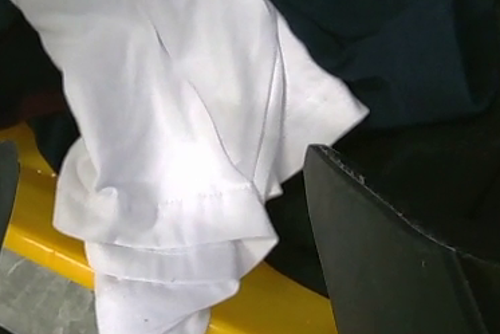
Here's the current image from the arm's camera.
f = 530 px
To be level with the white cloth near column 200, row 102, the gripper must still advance 6.2 cm.
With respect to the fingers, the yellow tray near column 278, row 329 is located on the right.
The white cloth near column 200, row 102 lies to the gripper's right.
